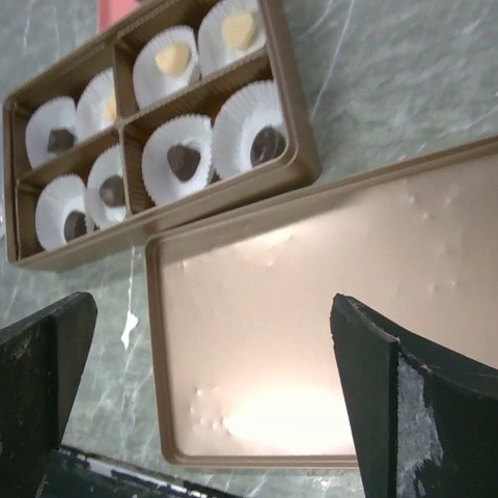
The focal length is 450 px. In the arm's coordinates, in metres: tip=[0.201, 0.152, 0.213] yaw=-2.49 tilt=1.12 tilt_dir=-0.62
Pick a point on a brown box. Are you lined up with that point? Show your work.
Brown box: pixel (109, 51)
Going straight down, the gripper lands at: (373, 314)
Offset right in the picture ≈ -0.237 m
Offset up in the picture ≈ 0.264 m
Picture right, in the arm's axes = (cos(yaw), sin(yaw)) = (cos(-2.49), sin(-2.49)) = (-0.795, -0.606)
Picture up, in the arm's axes = (-sin(yaw), cos(yaw)) = (0.606, -0.795)
Move = offset right × picture right + offset up × picture up = -0.237 × (-0.795, -0.606) + 0.264 × (0.606, -0.795) = (0.348, -0.066) m
Goal = tip + move = (0.201, 0.152) + (0.348, -0.066) = (0.549, 0.086) m
Distance to move = √(0.348² + (-0.066)²) = 0.354 m
Lined up (within 0.02 m)? 0.354 ≥ 0.02, so no
